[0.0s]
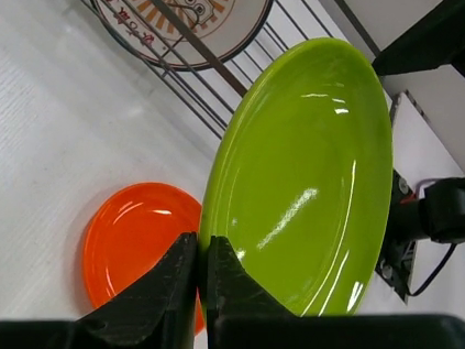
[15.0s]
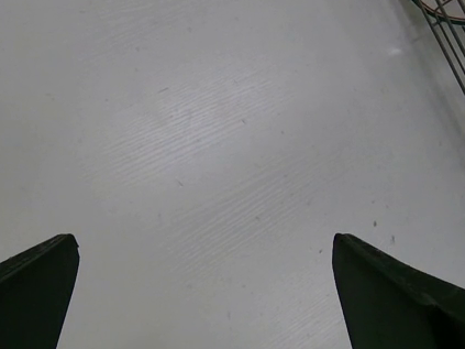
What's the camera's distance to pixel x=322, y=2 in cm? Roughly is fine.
That's 47 centimetres.

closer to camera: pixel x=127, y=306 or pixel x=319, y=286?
I'd say pixel x=127, y=306.

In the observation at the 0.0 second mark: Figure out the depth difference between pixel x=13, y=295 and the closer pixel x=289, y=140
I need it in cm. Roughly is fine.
The gap is 13 centimetres.

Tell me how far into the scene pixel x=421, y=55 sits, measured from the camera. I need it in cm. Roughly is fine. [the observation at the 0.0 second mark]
Estimated at 24 centimetres.

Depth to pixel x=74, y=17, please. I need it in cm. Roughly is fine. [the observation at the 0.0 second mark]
The camera is 42 centimetres from pixel x=74, y=17.

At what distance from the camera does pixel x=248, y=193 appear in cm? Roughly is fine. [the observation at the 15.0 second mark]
Approximately 41 centimetres.

